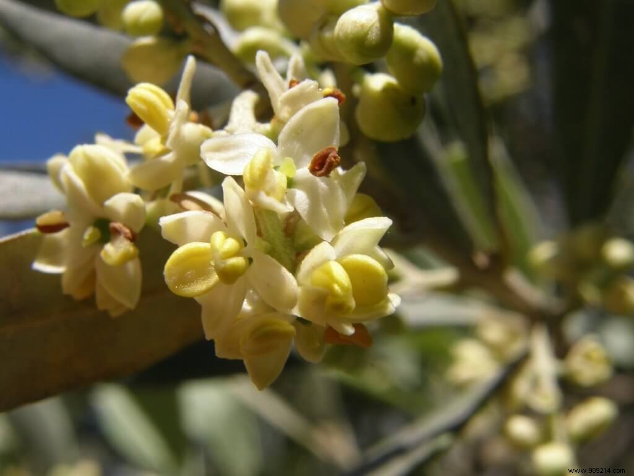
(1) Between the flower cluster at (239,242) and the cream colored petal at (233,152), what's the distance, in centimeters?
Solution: 0.3 cm
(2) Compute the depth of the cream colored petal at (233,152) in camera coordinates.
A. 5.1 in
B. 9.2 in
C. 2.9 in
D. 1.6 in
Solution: D. 1.6 in
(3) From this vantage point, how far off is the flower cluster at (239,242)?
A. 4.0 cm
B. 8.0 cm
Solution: A. 4.0 cm
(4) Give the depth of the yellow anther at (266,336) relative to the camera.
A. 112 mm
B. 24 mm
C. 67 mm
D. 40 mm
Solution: D. 40 mm
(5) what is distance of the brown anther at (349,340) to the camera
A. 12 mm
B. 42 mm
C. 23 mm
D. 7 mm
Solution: B. 42 mm
